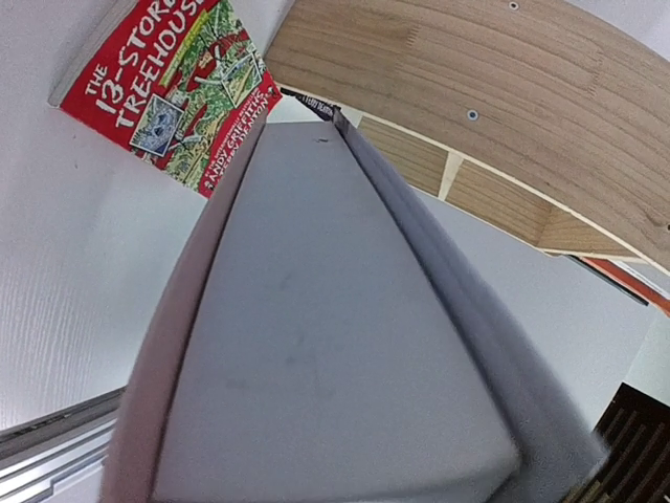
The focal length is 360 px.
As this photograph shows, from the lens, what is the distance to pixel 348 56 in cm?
29.9

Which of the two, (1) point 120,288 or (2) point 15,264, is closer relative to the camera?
(2) point 15,264

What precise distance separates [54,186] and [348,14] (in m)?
0.294

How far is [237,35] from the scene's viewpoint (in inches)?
9.53

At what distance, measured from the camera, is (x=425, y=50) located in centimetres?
27.9

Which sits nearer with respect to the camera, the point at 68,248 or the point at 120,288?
the point at 68,248

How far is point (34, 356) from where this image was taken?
0.208m

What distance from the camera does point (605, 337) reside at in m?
0.712

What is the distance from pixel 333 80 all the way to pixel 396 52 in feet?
0.208

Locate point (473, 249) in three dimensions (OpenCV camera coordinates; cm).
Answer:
(38.0, 1.1, 86.3)

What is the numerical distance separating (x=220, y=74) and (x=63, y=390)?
1.029ft

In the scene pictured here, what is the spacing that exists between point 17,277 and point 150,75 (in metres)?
0.163

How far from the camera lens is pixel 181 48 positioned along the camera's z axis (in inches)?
8.16

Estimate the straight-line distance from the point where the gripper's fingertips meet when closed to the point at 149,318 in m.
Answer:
0.315

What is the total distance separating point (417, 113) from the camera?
0.932 feet

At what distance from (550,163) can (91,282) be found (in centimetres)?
39.1

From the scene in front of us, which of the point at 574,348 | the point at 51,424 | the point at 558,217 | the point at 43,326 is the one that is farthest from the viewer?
the point at 574,348

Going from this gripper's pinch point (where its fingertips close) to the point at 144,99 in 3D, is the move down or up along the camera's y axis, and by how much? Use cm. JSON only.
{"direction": "up", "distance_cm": 15.1}

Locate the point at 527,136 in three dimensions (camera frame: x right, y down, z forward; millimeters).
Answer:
(169, -91, 257)

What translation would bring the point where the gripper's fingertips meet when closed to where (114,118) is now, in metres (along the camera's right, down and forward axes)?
(-0.134, -0.133, 0.097)

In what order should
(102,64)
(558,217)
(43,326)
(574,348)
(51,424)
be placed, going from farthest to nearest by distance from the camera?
(574,348) > (558,217) > (51,424) > (43,326) > (102,64)

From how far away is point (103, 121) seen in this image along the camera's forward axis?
0.183 m

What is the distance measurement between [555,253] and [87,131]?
63.0 cm

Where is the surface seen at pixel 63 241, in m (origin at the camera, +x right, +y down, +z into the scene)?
(-0.186, -0.003, 0.207)

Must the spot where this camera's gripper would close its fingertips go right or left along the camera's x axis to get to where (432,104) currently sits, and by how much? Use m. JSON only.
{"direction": "right", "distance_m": 0.092}

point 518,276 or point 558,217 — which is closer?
point 558,217

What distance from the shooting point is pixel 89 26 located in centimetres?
15.0
